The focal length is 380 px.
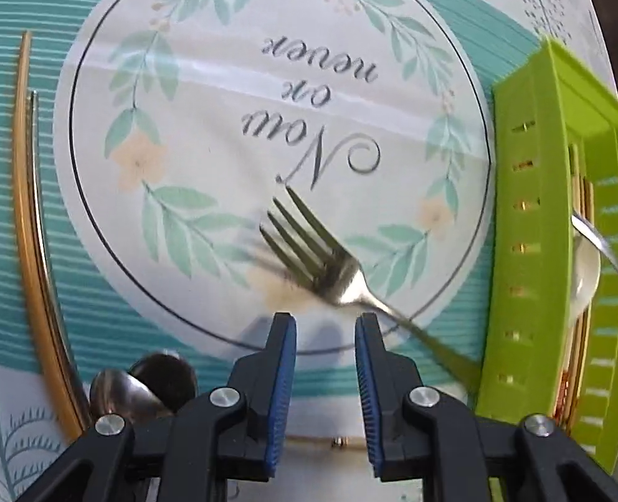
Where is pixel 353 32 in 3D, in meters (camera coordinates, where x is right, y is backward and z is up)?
(0.020, -0.155, 0.100)

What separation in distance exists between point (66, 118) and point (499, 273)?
198 mm

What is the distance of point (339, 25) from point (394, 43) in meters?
0.030

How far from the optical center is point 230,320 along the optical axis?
5.16 inches

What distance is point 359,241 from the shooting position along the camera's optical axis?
15.1 centimetres

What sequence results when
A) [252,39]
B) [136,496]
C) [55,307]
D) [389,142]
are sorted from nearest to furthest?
[136,496] < [55,307] < [252,39] < [389,142]

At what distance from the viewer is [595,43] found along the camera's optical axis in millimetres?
264

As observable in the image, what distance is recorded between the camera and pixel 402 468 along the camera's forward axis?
6.8 centimetres

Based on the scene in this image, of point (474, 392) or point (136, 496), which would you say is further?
point (474, 392)

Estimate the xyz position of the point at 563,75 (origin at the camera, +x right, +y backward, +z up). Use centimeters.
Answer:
(14.2, -16.3, 9.6)

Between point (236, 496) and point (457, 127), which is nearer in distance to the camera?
point (236, 496)

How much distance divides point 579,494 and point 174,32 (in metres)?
0.185

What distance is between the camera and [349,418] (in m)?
0.146

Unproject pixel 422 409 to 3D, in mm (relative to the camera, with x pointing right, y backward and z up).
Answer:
(24, -75, -34)

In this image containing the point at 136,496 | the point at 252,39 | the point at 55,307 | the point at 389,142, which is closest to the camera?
the point at 136,496

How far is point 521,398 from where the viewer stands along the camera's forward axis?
0.466 feet

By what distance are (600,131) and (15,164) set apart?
32.8 centimetres

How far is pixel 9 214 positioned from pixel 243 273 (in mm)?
89

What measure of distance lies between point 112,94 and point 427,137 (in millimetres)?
135

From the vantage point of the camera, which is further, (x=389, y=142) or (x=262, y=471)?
(x=389, y=142)

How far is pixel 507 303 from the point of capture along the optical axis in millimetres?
162

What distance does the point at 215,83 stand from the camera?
5.18 inches

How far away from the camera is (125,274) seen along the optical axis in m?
0.119
